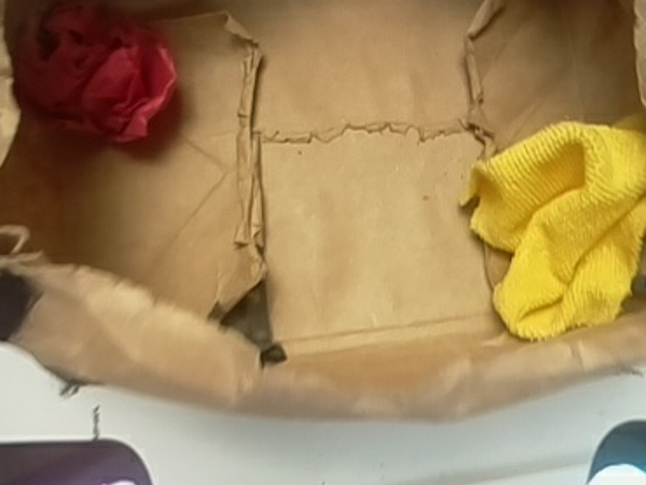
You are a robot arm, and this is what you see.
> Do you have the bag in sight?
Yes.
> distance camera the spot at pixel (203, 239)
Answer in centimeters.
It's 25.5 cm away.
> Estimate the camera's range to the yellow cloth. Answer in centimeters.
Depth: 20.4 cm.
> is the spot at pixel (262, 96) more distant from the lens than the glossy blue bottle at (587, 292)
This image doesn't seem to have a glossy blue bottle in it.
